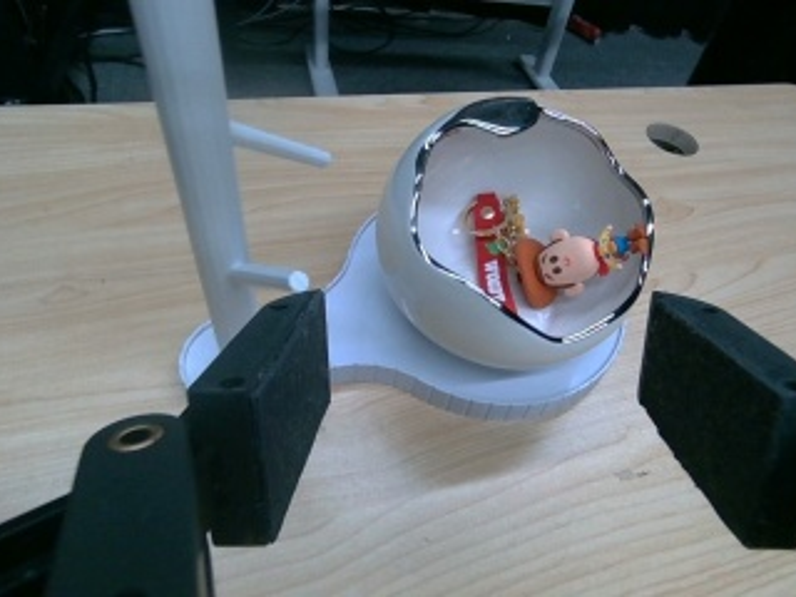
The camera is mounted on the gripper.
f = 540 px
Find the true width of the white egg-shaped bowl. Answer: 0.127m.
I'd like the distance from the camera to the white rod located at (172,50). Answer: 0.143m.
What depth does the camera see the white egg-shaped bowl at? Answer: 0.308m.
